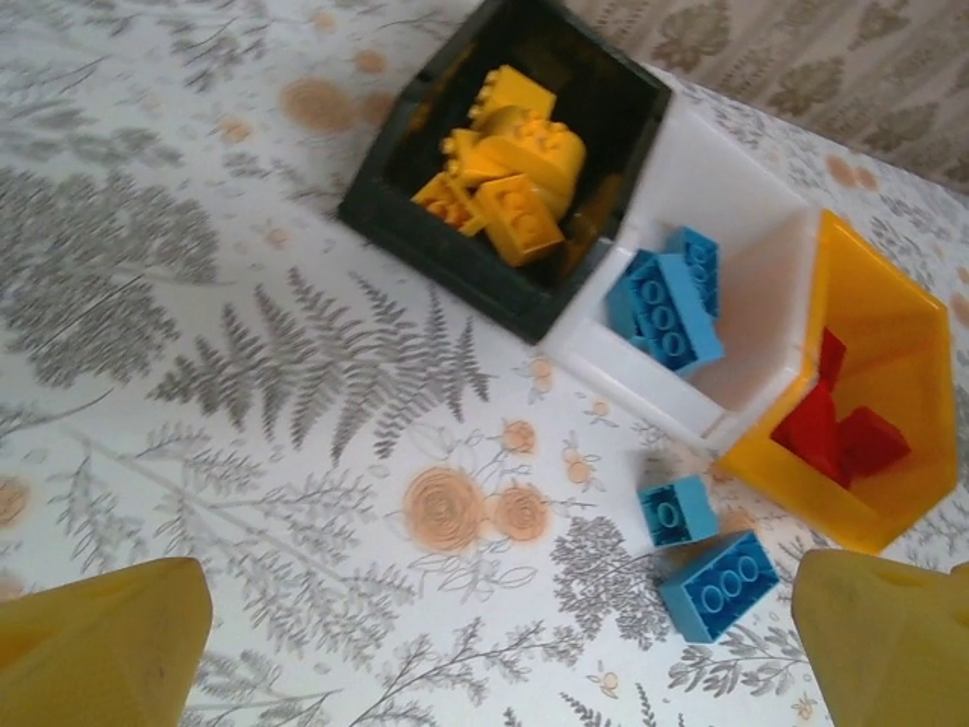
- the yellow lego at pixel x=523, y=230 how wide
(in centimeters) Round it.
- 4 cm
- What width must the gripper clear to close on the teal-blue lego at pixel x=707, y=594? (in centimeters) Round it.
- 4 cm
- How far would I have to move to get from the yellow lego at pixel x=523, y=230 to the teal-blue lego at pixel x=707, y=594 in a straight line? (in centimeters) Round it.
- 22 cm
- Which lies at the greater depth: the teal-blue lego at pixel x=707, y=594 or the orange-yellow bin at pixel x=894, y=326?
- the orange-yellow bin
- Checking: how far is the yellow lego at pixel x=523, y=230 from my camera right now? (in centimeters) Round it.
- 34 cm
